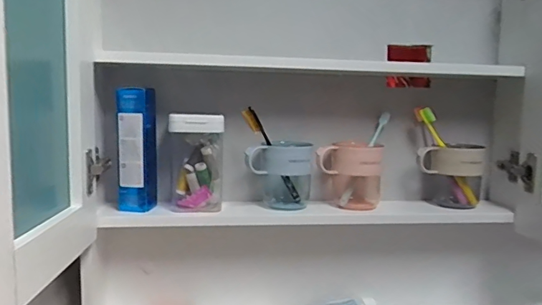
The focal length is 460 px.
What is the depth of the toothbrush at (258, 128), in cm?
71.6
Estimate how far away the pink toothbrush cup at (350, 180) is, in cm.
74.0
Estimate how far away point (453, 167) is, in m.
0.731
